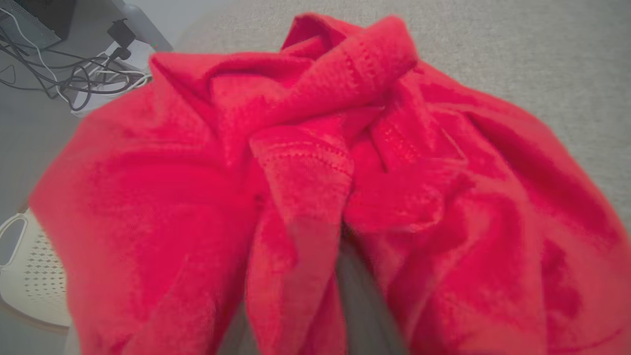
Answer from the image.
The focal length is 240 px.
What's the straight distance from the point at (46, 111) over to the point at (370, 19)? Report lengths in mm.
I get 1090 mm.
What's the straight distance from the point at (60, 121) over to the point at (484, 54)? Report lengths in mm.
I get 1068 mm.
What's the straight distance from the point at (451, 30) over to the point at (489, 17)? Report lengths in mm.
I get 29 mm.
Where along the depth axis is the point at (475, 25), counting from the camera? Report lengths in mm.
The camera is 157 mm from the point at (475, 25).
From the camera's viewpoint, is the point at (451, 30) closer in than the point at (60, 121)?
yes
Let me know the depth of the point at (370, 19). Report lengths in mm.
It's roughly 177 mm from the lens.
How far back from the lens is the point at (46, 111)? Report lengths in mm.
Close to 747 mm.
